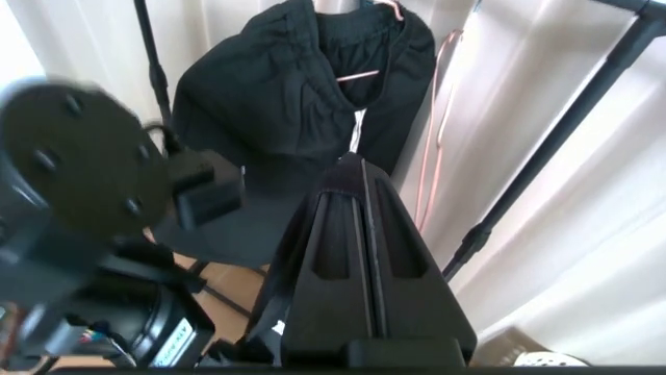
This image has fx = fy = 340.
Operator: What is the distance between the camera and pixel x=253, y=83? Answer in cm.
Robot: 45.2 centimetres
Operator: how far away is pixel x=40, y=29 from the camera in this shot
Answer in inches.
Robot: 50.0 inches
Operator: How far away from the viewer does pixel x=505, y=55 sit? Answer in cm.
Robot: 59.8 centimetres
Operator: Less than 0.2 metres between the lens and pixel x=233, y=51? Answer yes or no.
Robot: no
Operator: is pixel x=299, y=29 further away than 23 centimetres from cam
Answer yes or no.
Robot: yes
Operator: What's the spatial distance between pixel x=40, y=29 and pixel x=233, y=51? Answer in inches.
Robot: 53.3 inches
